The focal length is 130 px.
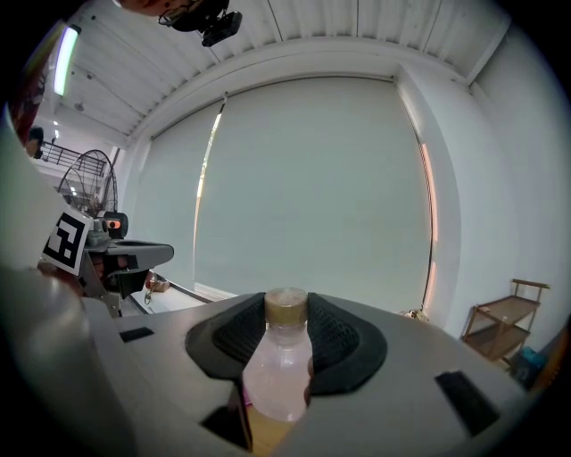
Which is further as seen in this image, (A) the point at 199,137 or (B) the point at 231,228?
(A) the point at 199,137

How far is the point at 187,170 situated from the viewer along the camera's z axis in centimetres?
110.9

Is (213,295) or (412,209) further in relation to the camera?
(213,295)

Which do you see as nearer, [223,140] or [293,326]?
[293,326]

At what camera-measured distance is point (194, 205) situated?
3.404 ft

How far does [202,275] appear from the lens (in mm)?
965

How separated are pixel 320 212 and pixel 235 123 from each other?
3.633 feet

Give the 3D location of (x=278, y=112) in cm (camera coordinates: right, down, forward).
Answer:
(-7.2, -92.7, 91.1)

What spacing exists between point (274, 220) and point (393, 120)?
1181 mm

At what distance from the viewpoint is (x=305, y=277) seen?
78.2 cm

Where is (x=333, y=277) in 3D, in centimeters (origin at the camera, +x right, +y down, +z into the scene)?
(26.9, 30.0, 74.7)

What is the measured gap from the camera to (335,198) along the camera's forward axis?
0.776 m

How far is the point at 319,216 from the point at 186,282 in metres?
1.285

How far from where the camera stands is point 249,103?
3.271 ft

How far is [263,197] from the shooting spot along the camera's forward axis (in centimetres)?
88.0

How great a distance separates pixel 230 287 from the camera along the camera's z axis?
0.889m

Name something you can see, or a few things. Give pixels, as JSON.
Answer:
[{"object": "bottle", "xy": [277, 379]}]

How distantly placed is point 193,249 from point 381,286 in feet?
4.673
